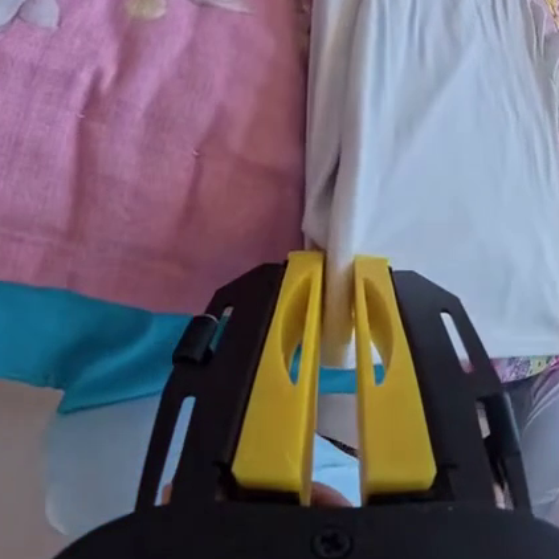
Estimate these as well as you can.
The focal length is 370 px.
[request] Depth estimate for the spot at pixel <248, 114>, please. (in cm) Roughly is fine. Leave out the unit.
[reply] 17
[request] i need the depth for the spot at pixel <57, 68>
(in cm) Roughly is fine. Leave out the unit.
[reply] 12
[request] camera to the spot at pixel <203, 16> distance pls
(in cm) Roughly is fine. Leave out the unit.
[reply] 16
